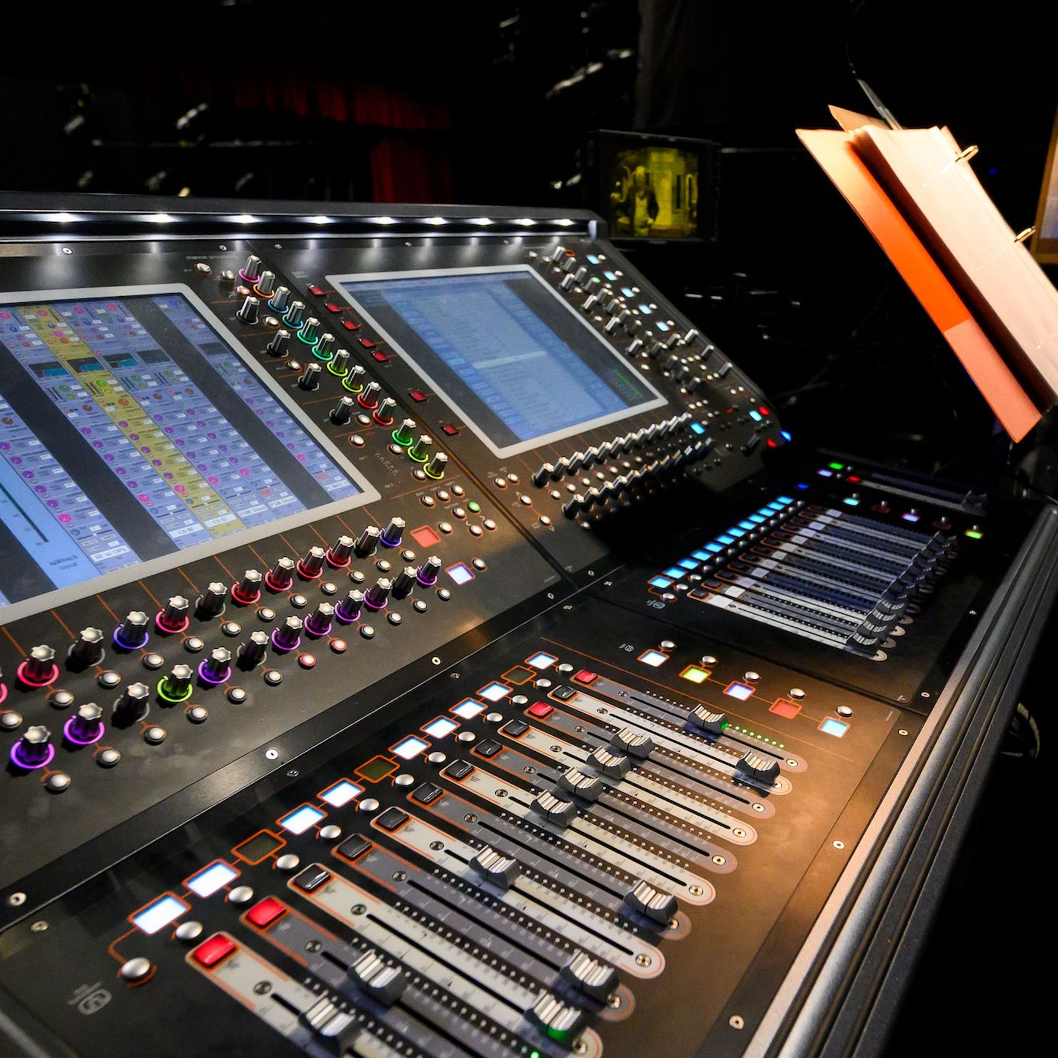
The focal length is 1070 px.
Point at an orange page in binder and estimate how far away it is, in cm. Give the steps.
Location: (923, 279)
Edges: (816, 128), (1029, 431)
Size in pixels = √((1029 − 816)² + (431 − 128)²) = 370 px
Real size ≈ 27.8 cm
Depth = focal length × real size ÷ size in pixels = 1070 × 27.8 ÷ 370 = 80.4 cm
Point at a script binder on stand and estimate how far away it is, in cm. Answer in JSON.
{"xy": [964, 267], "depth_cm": 84.9}
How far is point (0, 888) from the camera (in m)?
0.42
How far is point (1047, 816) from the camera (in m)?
1.17
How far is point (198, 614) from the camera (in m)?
0.52
